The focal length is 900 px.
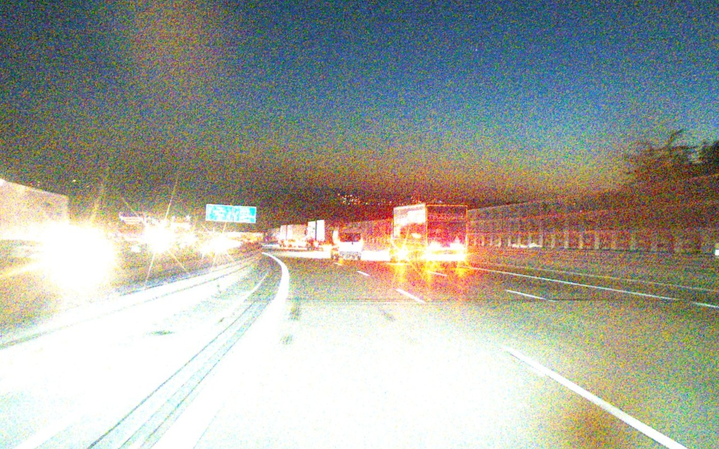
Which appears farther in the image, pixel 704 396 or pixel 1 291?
pixel 704 396

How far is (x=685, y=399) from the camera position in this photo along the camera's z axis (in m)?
9.20

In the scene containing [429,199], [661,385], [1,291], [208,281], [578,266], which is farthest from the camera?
[429,199]

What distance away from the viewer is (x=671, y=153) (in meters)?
53.0

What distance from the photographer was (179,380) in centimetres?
1054

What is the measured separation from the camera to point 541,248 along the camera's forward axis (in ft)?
189

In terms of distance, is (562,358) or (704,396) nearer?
(704,396)

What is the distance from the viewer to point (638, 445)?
7.07 meters

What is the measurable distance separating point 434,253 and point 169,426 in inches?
1804

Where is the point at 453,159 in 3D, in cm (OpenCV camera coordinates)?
(554, -368, 5345)

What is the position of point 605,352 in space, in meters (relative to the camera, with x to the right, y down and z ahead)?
(3.69, 1.82, 13.48)

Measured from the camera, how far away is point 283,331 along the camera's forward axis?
54.9 feet

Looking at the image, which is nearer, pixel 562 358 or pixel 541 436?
pixel 541 436

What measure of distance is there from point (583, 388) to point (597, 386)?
0.22 m

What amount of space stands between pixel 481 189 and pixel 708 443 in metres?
46.3

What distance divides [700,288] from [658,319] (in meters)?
14.0

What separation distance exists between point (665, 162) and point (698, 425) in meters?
48.3

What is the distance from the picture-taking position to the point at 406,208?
2102 inches

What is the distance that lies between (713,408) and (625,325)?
972 centimetres

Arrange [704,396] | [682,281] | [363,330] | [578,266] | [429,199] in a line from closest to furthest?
[704,396] < [363,330] < [682,281] < [578,266] < [429,199]

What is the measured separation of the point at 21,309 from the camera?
787 cm

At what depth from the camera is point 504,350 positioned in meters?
13.7

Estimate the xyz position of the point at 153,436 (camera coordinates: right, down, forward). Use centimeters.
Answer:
(-170, 168, 743)
